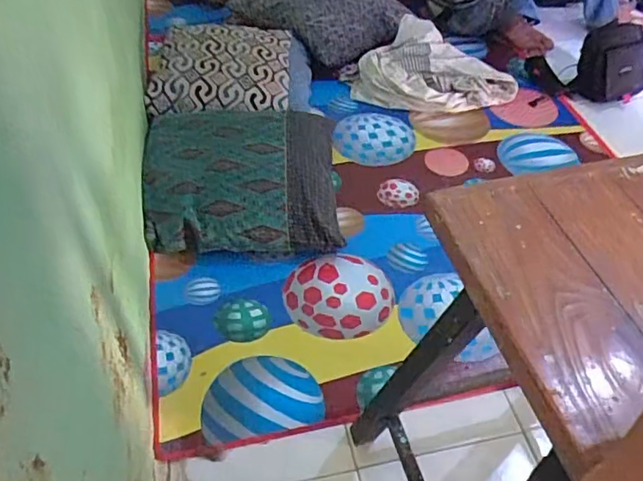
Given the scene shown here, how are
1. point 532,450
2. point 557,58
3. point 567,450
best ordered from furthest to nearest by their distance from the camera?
point 557,58
point 532,450
point 567,450

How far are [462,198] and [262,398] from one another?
1.914 feet

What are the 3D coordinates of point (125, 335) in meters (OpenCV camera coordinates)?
(-0.276, 0.134, 0.789)

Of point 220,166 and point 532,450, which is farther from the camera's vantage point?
point 220,166

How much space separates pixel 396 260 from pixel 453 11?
3.088ft

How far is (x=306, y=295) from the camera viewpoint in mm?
1141

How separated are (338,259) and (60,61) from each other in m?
0.687

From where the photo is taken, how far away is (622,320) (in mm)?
466

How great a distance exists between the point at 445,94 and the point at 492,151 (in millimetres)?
217

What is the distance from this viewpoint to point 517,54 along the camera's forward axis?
1.680 meters

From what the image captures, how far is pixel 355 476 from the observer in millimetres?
906

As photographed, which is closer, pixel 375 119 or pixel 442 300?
pixel 442 300

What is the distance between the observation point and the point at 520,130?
5.001ft

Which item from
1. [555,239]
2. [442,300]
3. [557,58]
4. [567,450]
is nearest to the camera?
[567,450]

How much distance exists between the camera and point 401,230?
1.252 m

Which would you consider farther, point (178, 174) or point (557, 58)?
point (557, 58)

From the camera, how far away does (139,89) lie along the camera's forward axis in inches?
55.88

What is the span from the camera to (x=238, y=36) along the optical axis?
159.3cm

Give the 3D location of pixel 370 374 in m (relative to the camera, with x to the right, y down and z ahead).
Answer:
(0.087, 0.240, 1.006)

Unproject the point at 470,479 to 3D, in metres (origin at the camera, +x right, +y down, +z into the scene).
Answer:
(0.247, 0.398, 0.932)

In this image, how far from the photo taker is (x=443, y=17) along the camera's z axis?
5.715ft

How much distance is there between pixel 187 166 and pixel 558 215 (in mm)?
871

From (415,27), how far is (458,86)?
0.235 meters
